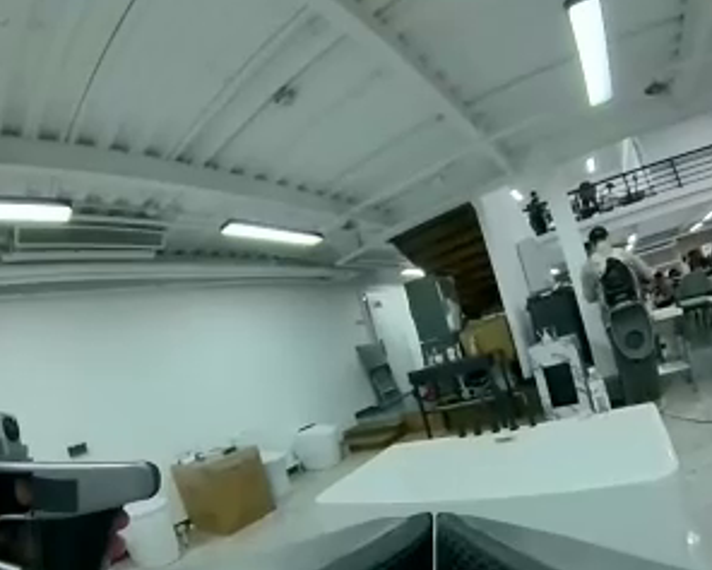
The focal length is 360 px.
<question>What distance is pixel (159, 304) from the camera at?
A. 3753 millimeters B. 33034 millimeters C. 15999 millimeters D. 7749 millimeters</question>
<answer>A. 3753 millimeters</answer>
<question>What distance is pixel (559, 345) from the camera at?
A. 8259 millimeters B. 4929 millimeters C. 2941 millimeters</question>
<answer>C. 2941 millimeters</answer>
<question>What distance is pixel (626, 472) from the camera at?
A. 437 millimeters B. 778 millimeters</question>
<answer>B. 778 millimeters</answer>
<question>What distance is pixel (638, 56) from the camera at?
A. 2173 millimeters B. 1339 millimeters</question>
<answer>A. 2173 millimeters</answer>
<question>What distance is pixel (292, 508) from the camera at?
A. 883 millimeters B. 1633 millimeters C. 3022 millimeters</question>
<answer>C. 3022 millimeters</answer>
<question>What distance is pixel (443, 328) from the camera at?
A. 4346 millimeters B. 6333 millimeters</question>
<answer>A. 4346 millimeters</answer>
